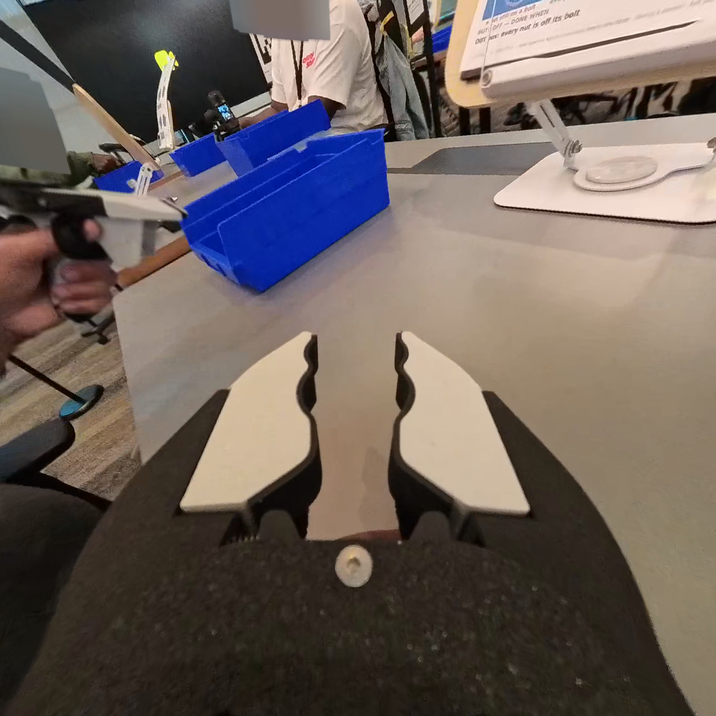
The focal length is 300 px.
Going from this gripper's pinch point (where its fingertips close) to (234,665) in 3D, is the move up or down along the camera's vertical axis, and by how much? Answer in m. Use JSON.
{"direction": "down", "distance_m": 0.050}

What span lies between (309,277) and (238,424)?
0.360m

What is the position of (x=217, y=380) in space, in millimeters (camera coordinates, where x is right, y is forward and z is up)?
(-148, 317, -24)

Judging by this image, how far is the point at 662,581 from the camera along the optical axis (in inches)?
5.03

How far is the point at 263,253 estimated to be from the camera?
0.394 meters

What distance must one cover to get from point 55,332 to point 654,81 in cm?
388.9

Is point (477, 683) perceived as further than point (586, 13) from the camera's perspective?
No

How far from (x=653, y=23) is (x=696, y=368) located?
0.788ft

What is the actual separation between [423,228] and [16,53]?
202.90 inches

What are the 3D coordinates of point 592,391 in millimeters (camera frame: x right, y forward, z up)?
(149, 192, -21)

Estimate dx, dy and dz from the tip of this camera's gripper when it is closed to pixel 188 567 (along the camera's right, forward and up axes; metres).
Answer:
(-0.027, -0.095, -0.044)

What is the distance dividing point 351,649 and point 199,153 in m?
1.798

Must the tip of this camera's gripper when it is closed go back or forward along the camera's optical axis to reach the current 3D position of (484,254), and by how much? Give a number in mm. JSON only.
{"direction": "forward", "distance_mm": 183}

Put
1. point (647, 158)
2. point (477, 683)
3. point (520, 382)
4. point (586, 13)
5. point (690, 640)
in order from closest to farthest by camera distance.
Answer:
1. point (477, 683)
2. point (690, 640)
3. point (520, 382)
4. point (586, 13)
5. point (647, 158)

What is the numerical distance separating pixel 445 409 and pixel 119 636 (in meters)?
0.077

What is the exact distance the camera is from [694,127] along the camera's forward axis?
37.3 centimetres

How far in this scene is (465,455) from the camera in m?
0.073

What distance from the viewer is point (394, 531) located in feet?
0.562

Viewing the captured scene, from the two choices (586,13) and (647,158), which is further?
(647,158)

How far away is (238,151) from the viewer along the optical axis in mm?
844

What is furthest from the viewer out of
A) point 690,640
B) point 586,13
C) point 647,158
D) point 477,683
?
point 647,158

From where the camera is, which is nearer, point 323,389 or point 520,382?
point 520,382

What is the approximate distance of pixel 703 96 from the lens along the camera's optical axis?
1223 millimetres

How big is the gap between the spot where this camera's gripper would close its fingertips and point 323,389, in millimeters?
129

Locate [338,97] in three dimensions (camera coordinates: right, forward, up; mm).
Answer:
(-70, 1077, 934)

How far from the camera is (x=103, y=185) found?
59.33 inches

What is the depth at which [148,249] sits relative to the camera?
0.316 meters
